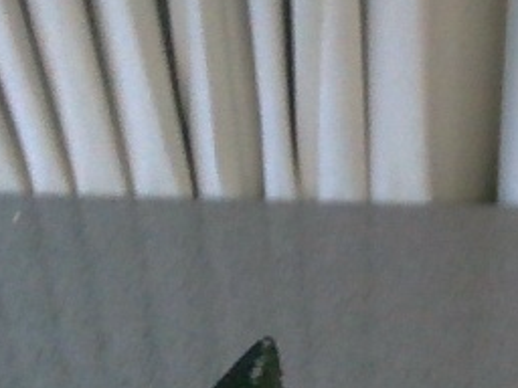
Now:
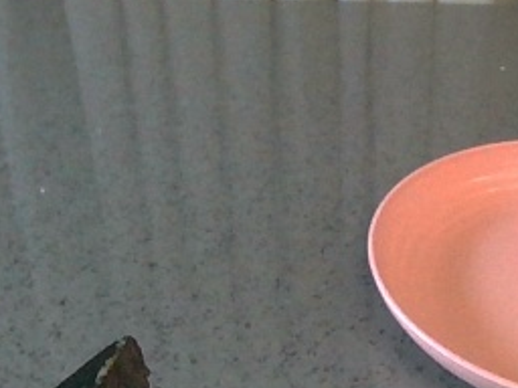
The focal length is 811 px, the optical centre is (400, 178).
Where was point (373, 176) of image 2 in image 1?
out of view
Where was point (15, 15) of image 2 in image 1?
out of view
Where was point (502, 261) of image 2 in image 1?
out of view
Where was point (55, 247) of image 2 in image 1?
out of view
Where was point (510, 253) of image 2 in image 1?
out of view
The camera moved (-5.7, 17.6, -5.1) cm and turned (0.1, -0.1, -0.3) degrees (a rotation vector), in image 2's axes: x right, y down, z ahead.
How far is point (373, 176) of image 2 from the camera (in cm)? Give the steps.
Same point in image 1: out of view, so can't triangulate
Depth ≈ 45.2 cm
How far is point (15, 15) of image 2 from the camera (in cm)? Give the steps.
Same point in image 1: out of view, so can't triangulate
Depth ≈ 69.1 cm
